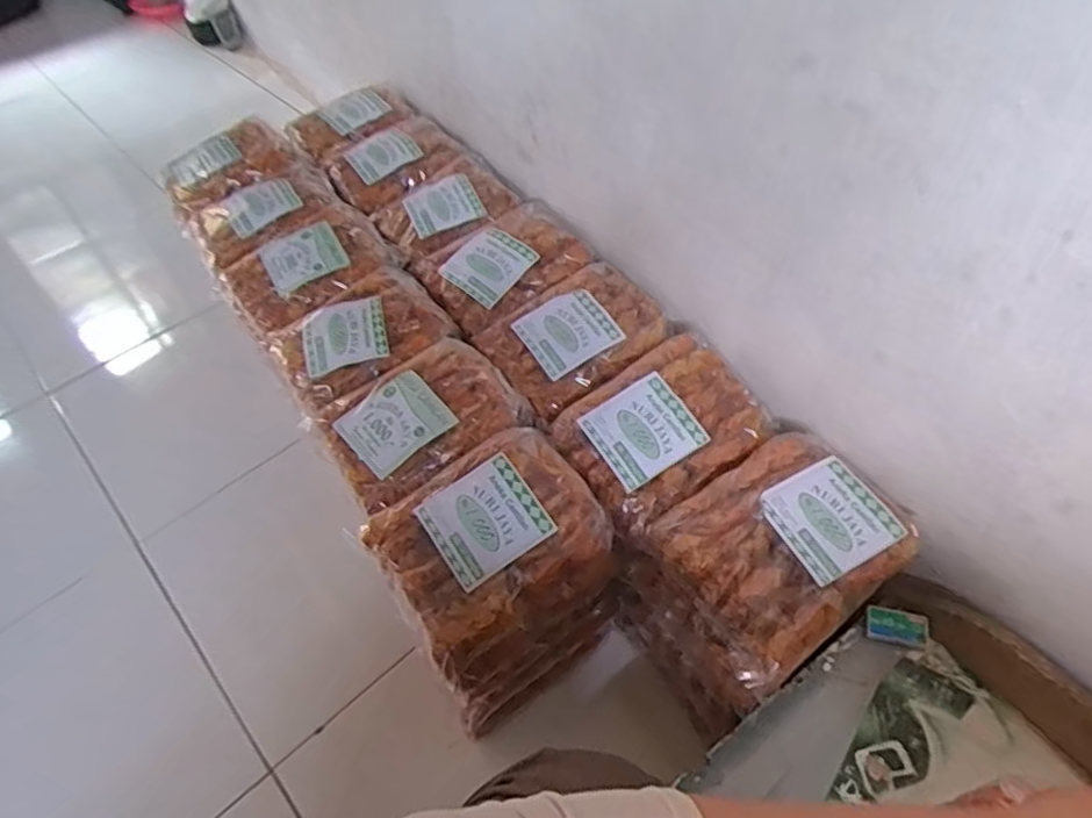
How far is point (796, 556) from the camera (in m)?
0.592
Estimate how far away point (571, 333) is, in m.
0.780
